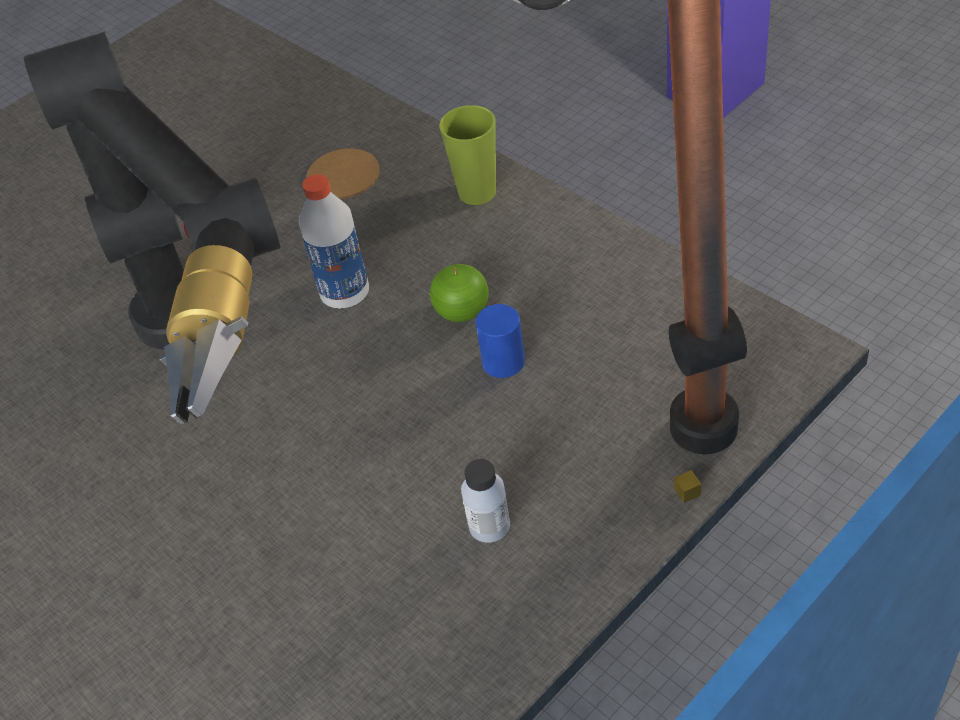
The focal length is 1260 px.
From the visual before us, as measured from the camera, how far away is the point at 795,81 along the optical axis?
286.1 centimetres

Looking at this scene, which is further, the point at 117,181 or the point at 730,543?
the point at 730,543

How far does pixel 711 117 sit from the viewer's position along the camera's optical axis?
107.2 cm

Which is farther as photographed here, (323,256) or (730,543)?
(730,543)

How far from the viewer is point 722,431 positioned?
1323 mm

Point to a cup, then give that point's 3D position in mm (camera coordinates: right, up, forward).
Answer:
(471,151), at (-11, 258, 1567)

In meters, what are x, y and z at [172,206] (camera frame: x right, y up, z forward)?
(-0.320, 0.160, 1.316)

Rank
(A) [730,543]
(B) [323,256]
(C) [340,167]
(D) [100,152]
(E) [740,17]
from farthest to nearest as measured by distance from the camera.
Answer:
(E) [740,17]
(A) [730,543]
(C) [340,167]
(B) [323,256]
(D) [100,152]

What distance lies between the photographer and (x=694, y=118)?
1071 mm

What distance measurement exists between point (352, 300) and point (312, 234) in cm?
11.7

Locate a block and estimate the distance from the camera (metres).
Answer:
(687, 486), 1.298 metres

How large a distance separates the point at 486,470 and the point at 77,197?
0.82m

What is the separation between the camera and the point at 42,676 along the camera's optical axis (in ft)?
4.12

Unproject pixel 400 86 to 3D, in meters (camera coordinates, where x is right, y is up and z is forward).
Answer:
(-0.189, 0.650, 3.007)

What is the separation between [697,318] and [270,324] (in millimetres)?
568

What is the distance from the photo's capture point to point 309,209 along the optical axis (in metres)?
1.45

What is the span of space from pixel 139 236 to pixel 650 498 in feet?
2.07

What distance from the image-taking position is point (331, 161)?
1.73 meters

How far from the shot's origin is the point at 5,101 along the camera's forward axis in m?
3.14
